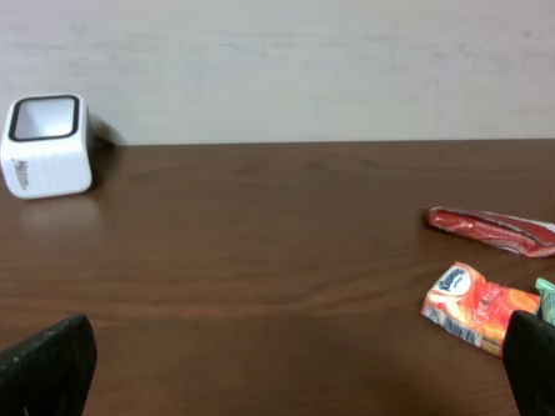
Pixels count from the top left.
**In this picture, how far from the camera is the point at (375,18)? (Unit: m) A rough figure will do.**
0.54 m

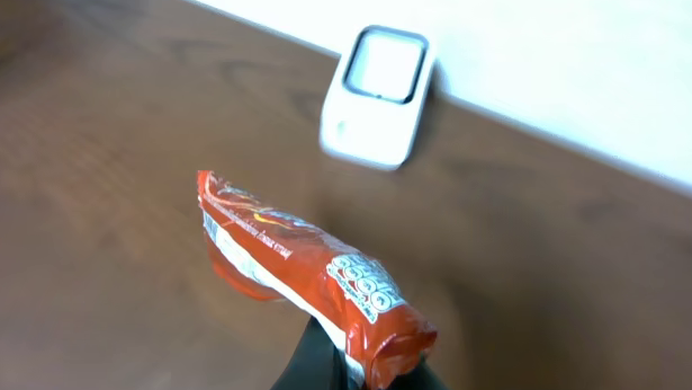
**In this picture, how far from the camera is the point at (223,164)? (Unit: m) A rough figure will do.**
0.37 m

